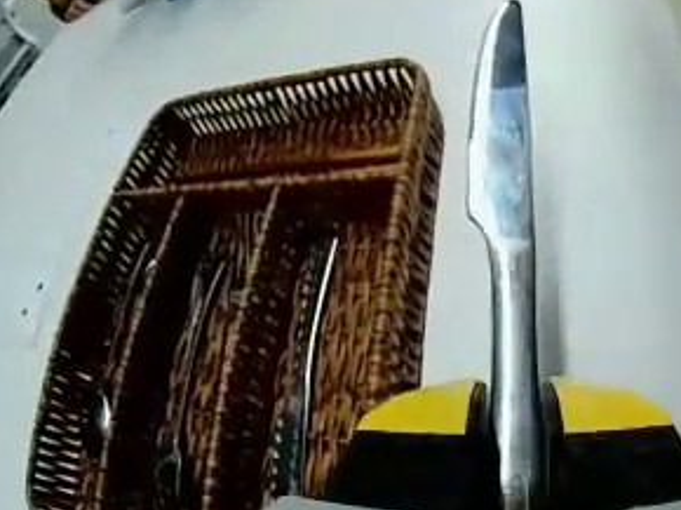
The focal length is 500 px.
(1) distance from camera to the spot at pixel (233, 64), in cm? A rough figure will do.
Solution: About 51 cm
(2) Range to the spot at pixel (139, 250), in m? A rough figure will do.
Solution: About 0.39 m
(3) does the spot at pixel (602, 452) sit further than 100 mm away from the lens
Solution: No
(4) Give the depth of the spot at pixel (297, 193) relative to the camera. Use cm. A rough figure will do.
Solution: About 30 cm
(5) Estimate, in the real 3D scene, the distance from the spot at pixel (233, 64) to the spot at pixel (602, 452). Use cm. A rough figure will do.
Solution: About 52 cm
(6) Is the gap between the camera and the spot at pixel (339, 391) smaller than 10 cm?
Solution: No
